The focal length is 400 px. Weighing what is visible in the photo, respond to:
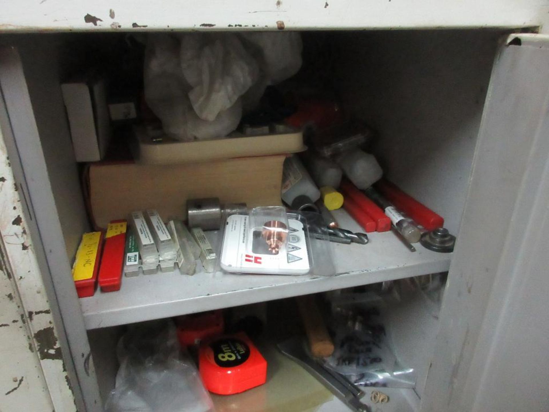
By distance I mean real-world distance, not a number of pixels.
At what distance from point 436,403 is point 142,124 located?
558 millimetres

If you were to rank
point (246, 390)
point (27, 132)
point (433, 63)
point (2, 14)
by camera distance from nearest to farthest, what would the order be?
point (2, 14) < point (27, 132) < point (433, 63) < point (246, 390)

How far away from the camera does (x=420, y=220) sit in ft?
1.82

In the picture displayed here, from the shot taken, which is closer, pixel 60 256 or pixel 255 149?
pixel 60 256

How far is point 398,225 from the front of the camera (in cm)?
54

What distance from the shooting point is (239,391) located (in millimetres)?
661

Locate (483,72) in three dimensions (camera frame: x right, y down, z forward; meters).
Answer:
(0.23, -0.15, 0.45)

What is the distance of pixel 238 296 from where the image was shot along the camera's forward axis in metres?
0.43

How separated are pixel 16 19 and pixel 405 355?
2.25ft

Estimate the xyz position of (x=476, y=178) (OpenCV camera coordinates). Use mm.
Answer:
(202, -28, 405)

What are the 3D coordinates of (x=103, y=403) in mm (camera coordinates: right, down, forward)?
(-221, 255, 524)

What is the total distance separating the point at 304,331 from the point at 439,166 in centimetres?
41

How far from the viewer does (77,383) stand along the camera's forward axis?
411 millimetres

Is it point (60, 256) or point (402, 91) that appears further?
point (402, 91)

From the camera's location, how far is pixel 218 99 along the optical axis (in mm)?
481

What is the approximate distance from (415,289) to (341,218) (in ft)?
0.56

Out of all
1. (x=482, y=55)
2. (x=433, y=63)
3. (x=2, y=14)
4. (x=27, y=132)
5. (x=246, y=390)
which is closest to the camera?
(x=2, y=14)

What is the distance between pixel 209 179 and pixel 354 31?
1.30ft

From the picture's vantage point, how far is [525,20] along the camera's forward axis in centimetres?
34

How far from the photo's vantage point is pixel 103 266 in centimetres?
44

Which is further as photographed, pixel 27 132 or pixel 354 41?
pixel 354 41

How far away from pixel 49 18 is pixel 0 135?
87 mm

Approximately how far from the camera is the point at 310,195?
62 centimetres
